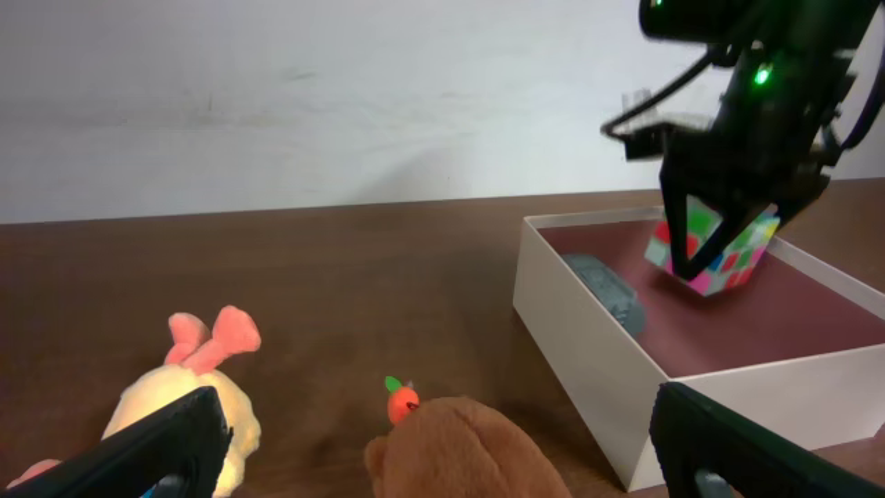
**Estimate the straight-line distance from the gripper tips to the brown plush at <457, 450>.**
4.2 in

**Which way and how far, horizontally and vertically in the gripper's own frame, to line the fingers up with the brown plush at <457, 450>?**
0.2 in right, 3.4 in down

